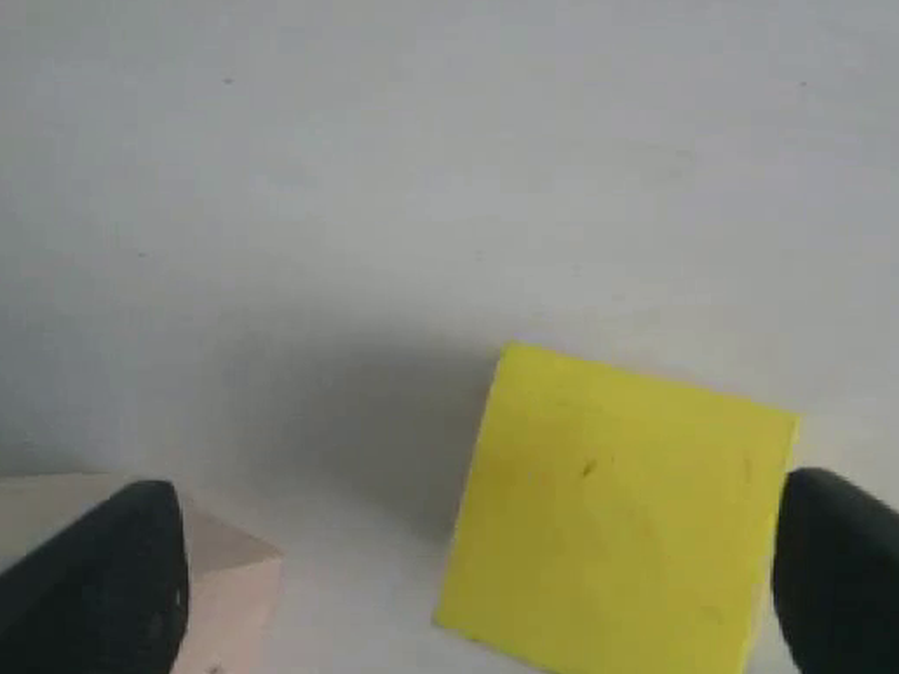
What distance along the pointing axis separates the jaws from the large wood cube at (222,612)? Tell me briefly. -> Approx. 9.0cm.
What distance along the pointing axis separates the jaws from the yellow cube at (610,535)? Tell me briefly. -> Approx. 3.5cm.
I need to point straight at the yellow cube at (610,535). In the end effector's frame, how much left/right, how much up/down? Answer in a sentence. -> Move 2.5cm right and 2.5cm down.
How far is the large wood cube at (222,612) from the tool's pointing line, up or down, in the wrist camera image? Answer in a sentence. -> Jog 8.8cm down.
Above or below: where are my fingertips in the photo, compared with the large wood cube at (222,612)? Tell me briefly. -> In the photo, the fingertips are above the large wood cube at (222,612).
